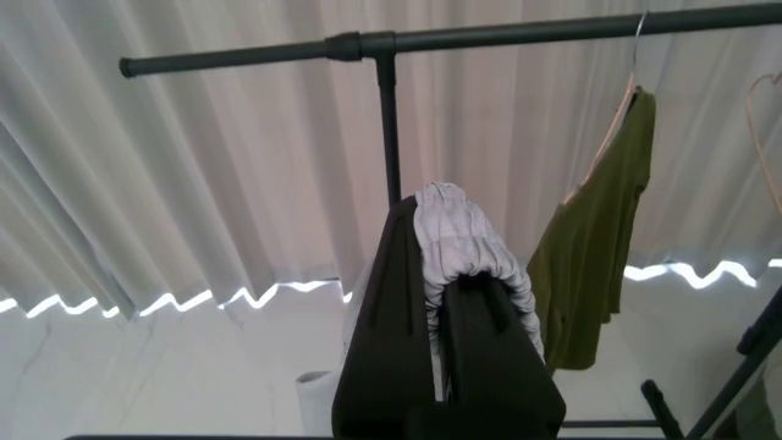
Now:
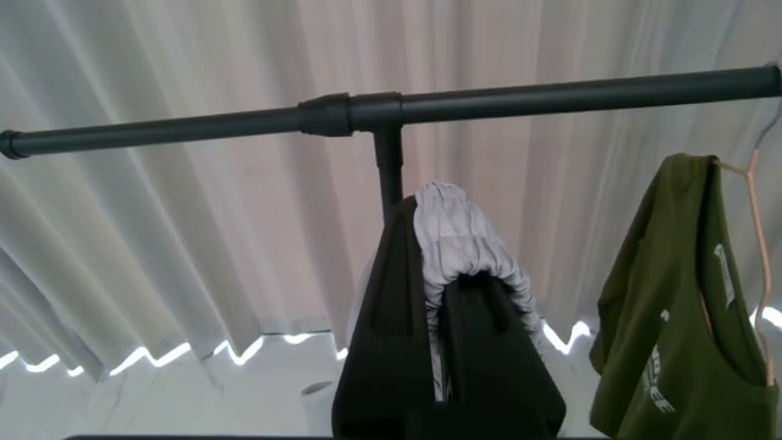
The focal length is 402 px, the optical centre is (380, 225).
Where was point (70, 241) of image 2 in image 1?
[109, 191]
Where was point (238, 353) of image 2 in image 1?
[256, 298]
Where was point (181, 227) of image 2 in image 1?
[207, 179]
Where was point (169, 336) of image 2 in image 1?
[192, 284]
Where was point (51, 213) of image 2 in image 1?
[94, 165]
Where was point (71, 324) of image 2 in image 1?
[108, 268]
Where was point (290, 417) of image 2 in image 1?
[302, 350]
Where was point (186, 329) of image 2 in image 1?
[208, 277]
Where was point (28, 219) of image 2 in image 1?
[74, 170]
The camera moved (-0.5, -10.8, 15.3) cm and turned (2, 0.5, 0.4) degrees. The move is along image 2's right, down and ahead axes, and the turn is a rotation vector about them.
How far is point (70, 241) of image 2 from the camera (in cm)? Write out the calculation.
Match in image 1: (109, 191)
Lens distortion: small
With the camera's turn undone = (109, 191) rotated by (-2, -0.5, -0.4) degrees = (104, 207)
Disparity in x = 104 − 70 = 34 px
Pixels from centre = 104 − 380 = -276 px
Depth = (focal length × move right − pixels from centre × move ahead) ÷ disparity = (402 × (-0.5) − (-276) × 15.3) ÷ 34 = (-201 − (-4222.8)) ÷ 34 = 4021.8 ÷ 34 = 118.3 cm
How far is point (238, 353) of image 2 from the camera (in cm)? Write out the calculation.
Match in image 1: (256, 298)
Lens distortion: small
With the camera's turn undone = (256, 298) rotated by (-2, -0.5, -0.4) degrees = (252, 314)
Disparity in y = 314 − 353 = -39 px
Pixels from centre = 314 − 225 = 89 px
Depth = (focal length × move down − pixels from centre × move ahead) ÷ disparity = (402 × (-10.8) − 89 × 15.3) ÷ (-39) = (-4341.6 − 1361.7) ÷ (-39) = -5703.3 ÷ (-39) = 146.2 cm
